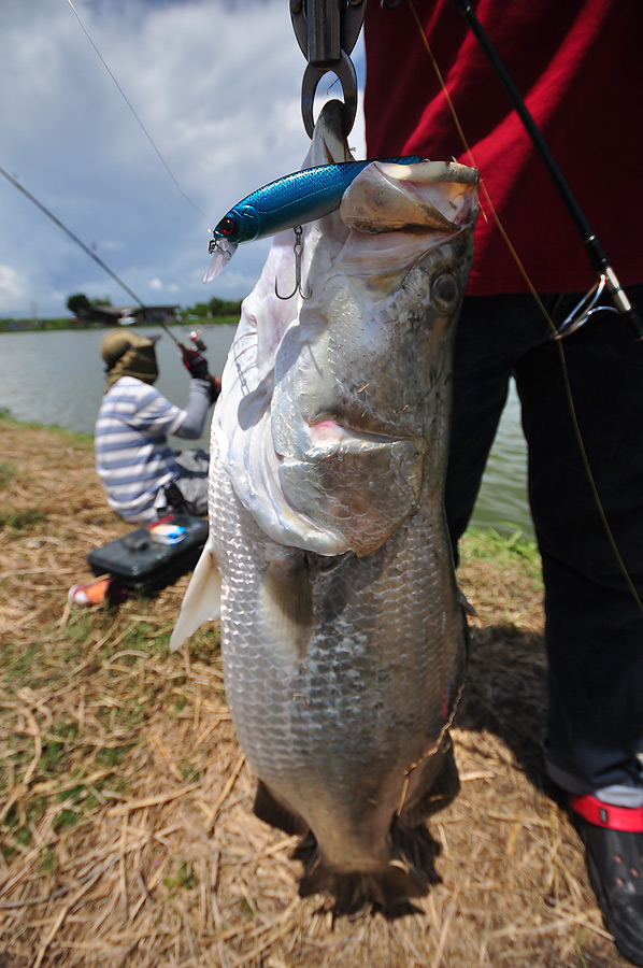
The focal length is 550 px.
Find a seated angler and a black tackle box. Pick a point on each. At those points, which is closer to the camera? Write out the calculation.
Seated angler: at (146, 432), depth ≈ 234.5 cm
Black tackle box: at (153, 553), depth ≈ 166.9 cm
Comparison: 166.9 < 234.5
Closer to the camera: black tackle box
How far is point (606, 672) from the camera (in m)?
1.002
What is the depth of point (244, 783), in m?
1.109
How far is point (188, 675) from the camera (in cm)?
132.8
